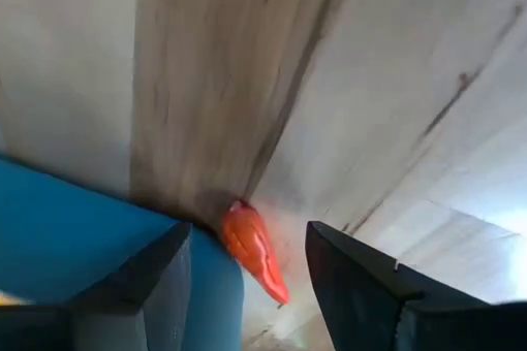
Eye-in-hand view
Query: To aim straight at the small orange-red pepper, how far up or down in the gripper's own frame should the gripper travel? (in cm)
Result: down by 0.9 centimeters
Query: Determine the axial distance between the fingertips and the small orange-red pepper. (in cm)
Result: 0.6 centimeters
